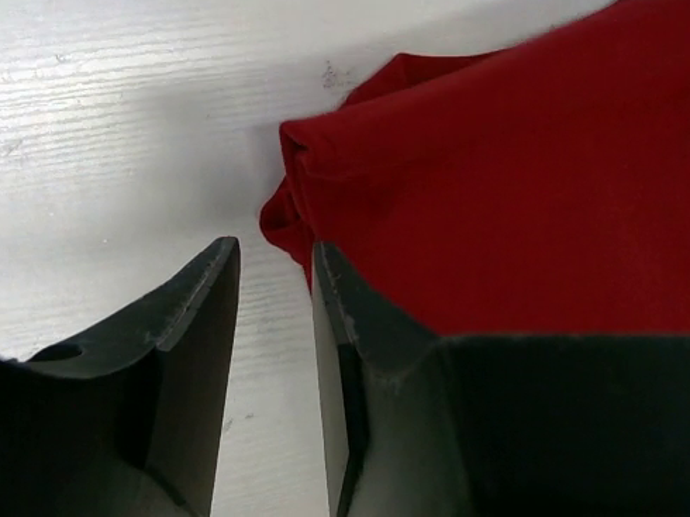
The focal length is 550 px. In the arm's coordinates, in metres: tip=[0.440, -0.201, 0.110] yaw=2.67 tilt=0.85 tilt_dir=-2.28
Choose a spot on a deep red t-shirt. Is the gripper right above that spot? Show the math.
Deep red t-shirt: pixel (547, 185)
Where the gripper would land: (229, 215)
Error right in the image ≈ 0.137 m
Error up in the image ≈ 0.014 m
Image right, in the arm's axes = (cos(yaw), sin(yaw)) = (cos(2.67), sin(2.67)) = (-0.891, 0.454)
Image up, in the arm's axes = (-sin(yaw), cos(yaw)) = (-0.454, -0.891)
Move = error right * image right + error up * image up = 0.137 * (-0.891, 0.454) + 0.014 * (-0.454, -0.891) = (-0.128, 0.050) m
New position = tip + move = (0.440, -0.201) + (-0.128, 0.050) = (0.312, -0.151) m
Length of the move = sqrt((-0.128)^2 + 0.050^2) = 0.137 m
Lined up (within 0.02 m)? 0.137 >= 0.02, so no
